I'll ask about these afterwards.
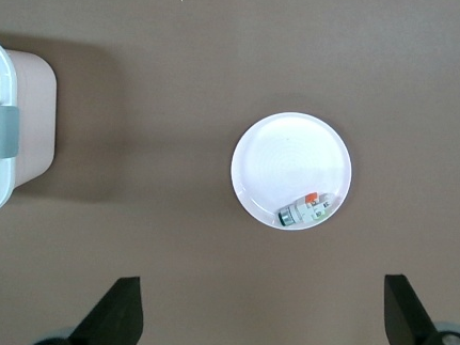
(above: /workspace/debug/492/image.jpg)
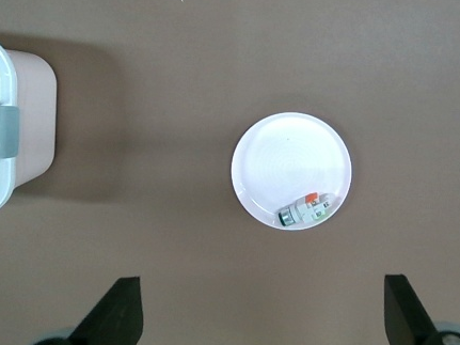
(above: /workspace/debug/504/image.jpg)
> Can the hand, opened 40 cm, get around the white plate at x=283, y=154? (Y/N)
Y
